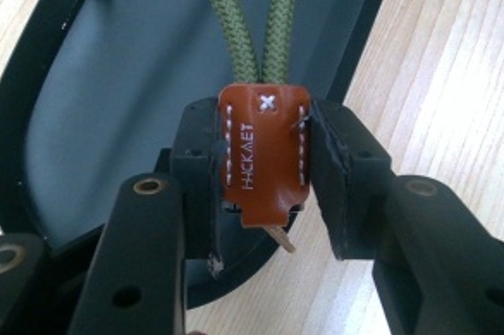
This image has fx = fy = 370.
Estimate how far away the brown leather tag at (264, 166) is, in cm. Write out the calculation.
Actual span ≈ 4.0 cm
Edge pixels: (264, 85), (264, 225)
Span in the image = 225 − 85 = 140 px
Distance = focal length × actual span / span in the image = 370 × 4.0 / 140 = 10.6 cm
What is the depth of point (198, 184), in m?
0.081
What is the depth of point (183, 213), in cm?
7.2
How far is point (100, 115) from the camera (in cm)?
20.4
